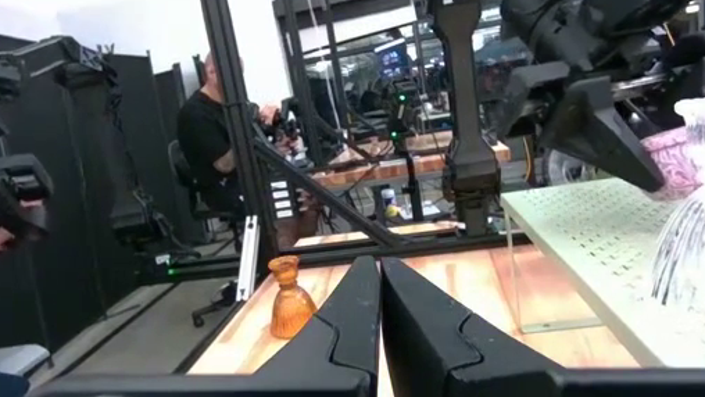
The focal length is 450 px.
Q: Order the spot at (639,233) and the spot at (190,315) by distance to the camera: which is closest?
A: The spot at (639,233)
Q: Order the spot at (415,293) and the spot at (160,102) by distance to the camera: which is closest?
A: The spot at (415,293)
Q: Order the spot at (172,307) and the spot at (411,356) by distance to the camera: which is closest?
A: The spot at (411,356)
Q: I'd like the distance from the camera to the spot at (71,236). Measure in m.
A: 2.60 metres
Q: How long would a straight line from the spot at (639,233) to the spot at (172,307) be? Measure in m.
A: 2.92 metres
